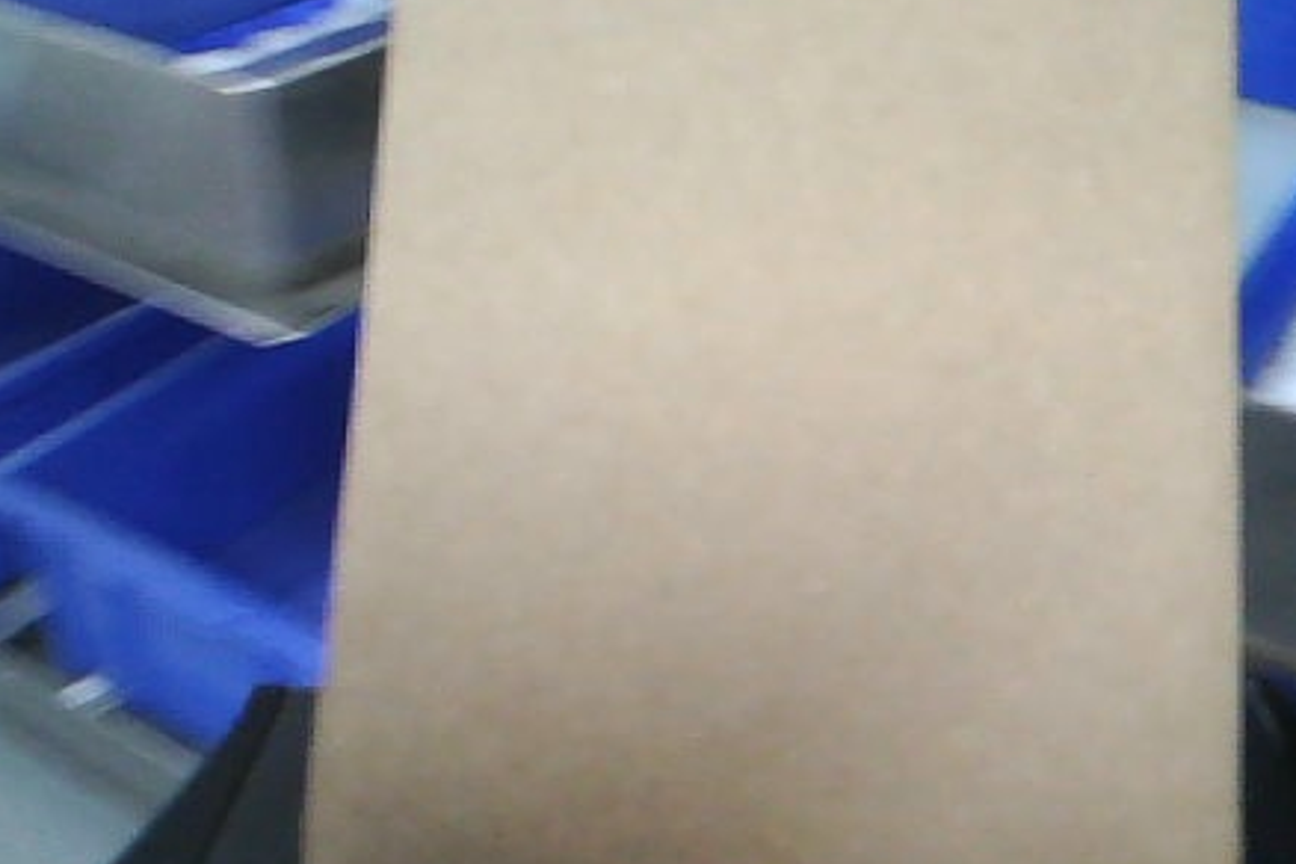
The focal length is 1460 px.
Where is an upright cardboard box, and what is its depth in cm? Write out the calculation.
Location: (791, 397)
Edge pixels: (353, 426), (1238, 426)
Span in the image = 1238 - 353 = 885 px
Real span ≈ 5.0 cm
Distance from the camera = focal length * real span / span in the image = 1460 * 5.0 / 885 = 8.2 cm
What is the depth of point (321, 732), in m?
0.080
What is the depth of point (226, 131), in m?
0.539
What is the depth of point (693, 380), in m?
0.081
